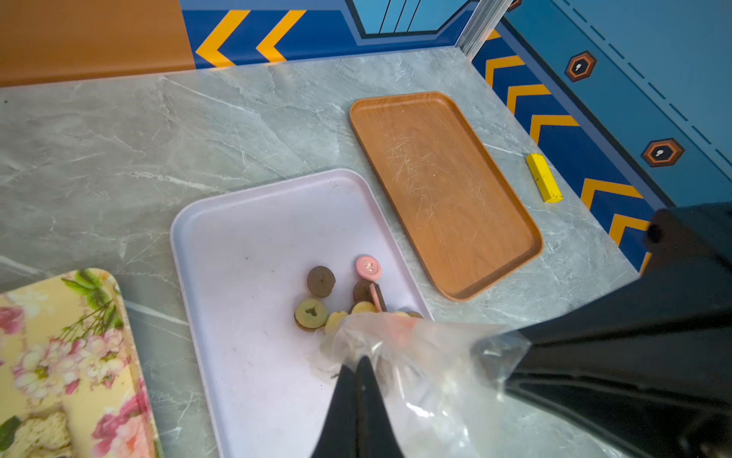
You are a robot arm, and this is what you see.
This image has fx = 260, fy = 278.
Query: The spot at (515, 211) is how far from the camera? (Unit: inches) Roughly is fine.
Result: ~16 in
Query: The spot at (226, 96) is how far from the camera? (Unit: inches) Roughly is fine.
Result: ~13 in
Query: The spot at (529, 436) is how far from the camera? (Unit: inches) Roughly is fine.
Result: ~11 in
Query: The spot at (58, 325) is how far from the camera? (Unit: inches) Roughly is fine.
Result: ~8 in
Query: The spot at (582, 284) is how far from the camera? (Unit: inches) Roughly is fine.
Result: ~16 in
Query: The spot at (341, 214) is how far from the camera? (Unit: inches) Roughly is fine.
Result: ~12 in
